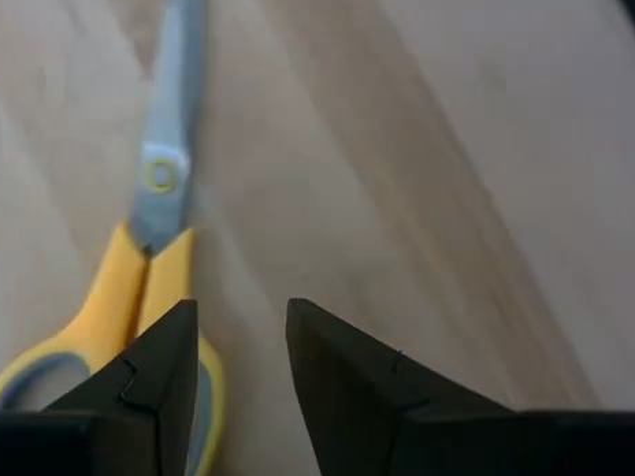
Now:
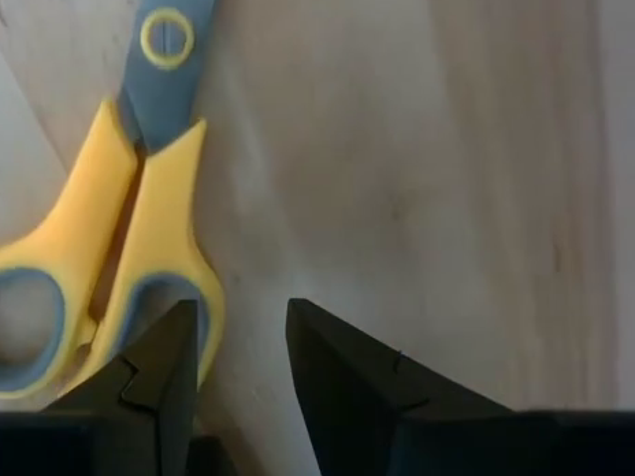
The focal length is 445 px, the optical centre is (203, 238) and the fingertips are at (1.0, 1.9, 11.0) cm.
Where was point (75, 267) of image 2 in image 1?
[100, 348]
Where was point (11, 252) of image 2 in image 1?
[49, 343]
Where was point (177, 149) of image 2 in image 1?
[173, 248]
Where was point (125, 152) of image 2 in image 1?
[136, 255]
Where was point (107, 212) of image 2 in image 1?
[124, 303]
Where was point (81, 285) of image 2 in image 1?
[104, 361]
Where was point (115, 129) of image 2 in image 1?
[128, 239]
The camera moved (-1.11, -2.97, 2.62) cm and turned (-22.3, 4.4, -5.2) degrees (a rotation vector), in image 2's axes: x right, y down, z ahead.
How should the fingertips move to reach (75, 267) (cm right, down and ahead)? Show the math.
Match in image 1: (100, 348)
Lens distortion: small
Without the rotation = (100, 348) rotated by (22.3, -4.4, 5.2) degrees = (63, 161)
Disparity in y = 161 - 267 = -106 px
Pixels from centre = 161 - 238 = -77 px
Depth = (focal length · move down - pixels from centre · move ahead) / disparity = (445 · (-2.97) - (-77) · 2.62) / (-106) = (-1321.65 - (-201.74)) / (-106) = -1119.91 / (-106) = 10.6 cm
Right of the camera = (x - centre x) · depth / focal length = (75 - 203) · 10.6 / 445 = -3.0 cm
Down from the camera = (y - centre y) · depth / focal length = (267 - 238) · 10.6 / 445 = 0.7 cm
Offset = (right, down, depth) - fingertips = (-3.0, 0.7, 10.6) - (1.0, 1.9, 11.0) = (-4.0, -1.2, -0.4) cm
Between the fingers? maybe
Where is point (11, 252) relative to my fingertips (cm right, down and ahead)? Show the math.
Match in image 1: (49, 343)
Lens distortion: small
Without the rotation = (49, 343) rotated by (22.3, -4.4, 5.2) degrees = (10, 152)
Disparity in y = 152 - 252 = -100 px
Pixels from centre = 152 - 238 = -86 px
Depth = (focal length · move down - pixels from centre · move ahead) / disparity = (445 · (-2.97) - (-86) · 2.62) / (-100) = (-1321.65 - (-225.32)) / (-100) = -1096.33 / (-100) = 11.0 cm
Right of the camera = (x - centre x) · depth / focal length = (11 - 203) · 11.0 / 445 = -4.7 cm
Down from the camera = (y - centre y) · depth / focal length = (252 - 238) · 11.0 / 445 = 0.3 cm
Offset = (right, down, depth) - fingertips = (-4.7, 0.3, 11.0) - (1.0, 1.9, 11.0) = (-5.7, -1.6, 0.0) cm
Between the fingers? no
